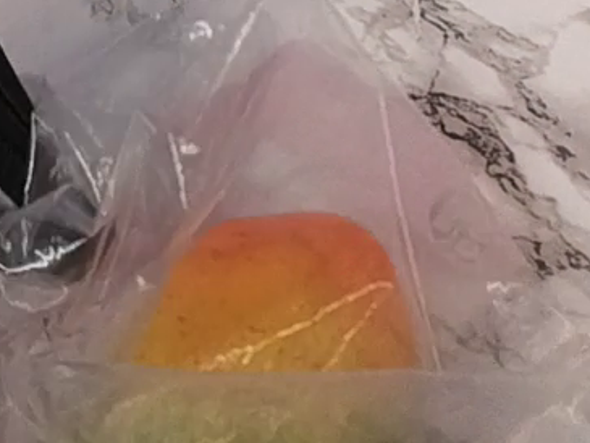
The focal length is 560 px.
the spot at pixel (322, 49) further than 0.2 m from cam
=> no
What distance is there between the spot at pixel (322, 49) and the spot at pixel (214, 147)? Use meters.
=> 0.043 m
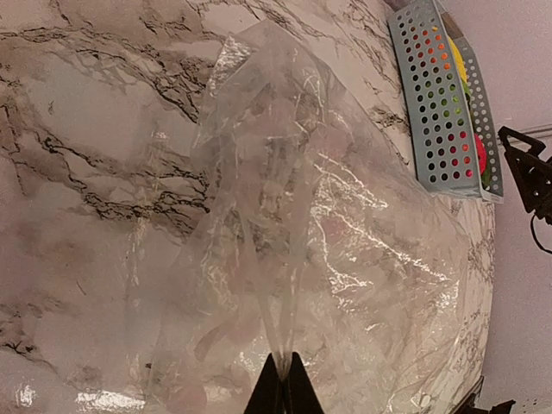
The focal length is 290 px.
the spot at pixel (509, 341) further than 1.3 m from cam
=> no
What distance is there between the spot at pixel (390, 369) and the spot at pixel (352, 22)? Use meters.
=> 0.403 m
